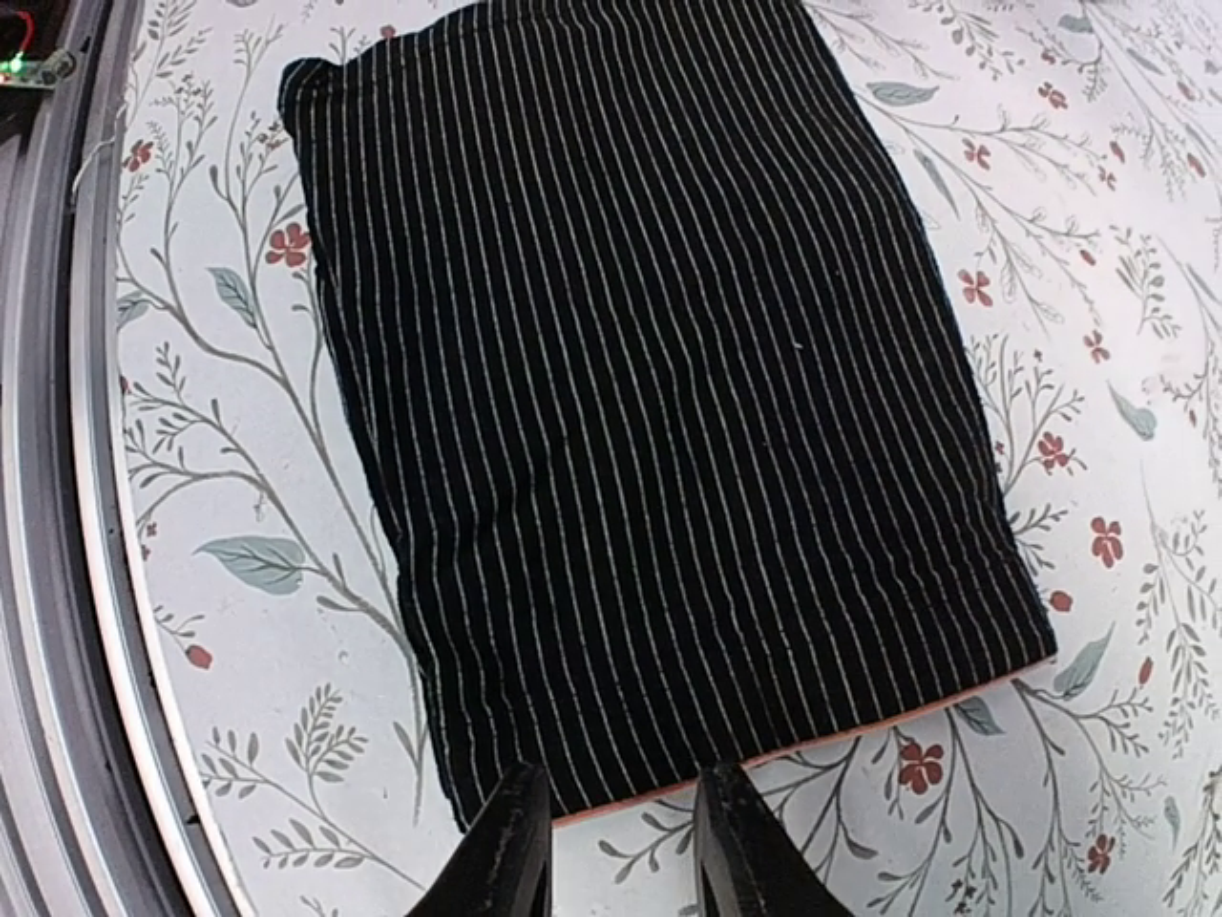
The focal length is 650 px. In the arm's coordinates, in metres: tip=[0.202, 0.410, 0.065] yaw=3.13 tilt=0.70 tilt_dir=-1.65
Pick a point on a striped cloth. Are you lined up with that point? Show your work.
Striped cloth: pixel (669, 421)
Where the gripper would land if lowered vertically: (612, 741)
Offset right in the picture: about 0.016 m
Offset up in the picture: about 0.074 m
Picture right, in the arm's axes = (cos(yaw), sin(yaw)) = (cos(3.13), sin(3.13)) = (-1.000, 0.012)
Picture up, in the arm's axes = (-sin(yaw), cos(yaw)) = (-0.012, -1.000)
Move = offset right * picture right + offset up * picture up = 0.016 * (-1.000, 0.012) + 0.074 * (-0.012, -1.000) = (-0.017, -0.074) m
New position = tip + move = (0.202, 0.410) + (-0.017, -0.074) = (0.185, 0.336) m
Length of the move = sqrt((-0.017)^2 + (-0.074)^2) = 0.076 m
Lined up (within 0.02 m)? 0.076 >= 0.02, so no
